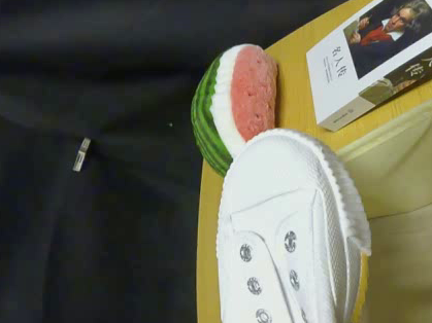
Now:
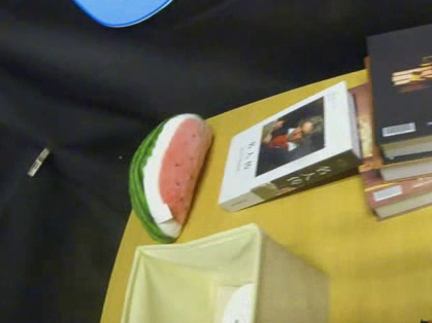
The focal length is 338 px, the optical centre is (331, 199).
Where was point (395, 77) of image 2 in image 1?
out of view
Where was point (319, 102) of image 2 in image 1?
out of view
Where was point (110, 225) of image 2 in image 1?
[179, 199]
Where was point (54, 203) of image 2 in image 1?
[109, 191]
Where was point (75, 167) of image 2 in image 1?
[123, 148]
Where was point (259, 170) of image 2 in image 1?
[360, 71]
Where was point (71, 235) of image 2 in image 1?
[138, 220]
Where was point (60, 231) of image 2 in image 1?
[125, 220]
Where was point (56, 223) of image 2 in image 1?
[118, 212]
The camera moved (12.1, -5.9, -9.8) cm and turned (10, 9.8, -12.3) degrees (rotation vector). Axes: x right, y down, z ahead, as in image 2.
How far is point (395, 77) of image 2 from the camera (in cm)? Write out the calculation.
Same point in image 1: out of view, so can't triangulate
Depth ≈ 43.3 cm
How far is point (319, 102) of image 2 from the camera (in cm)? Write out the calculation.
Same point in image 1: out of view, so can't triangulate
Depth ≈ 55.3 cm
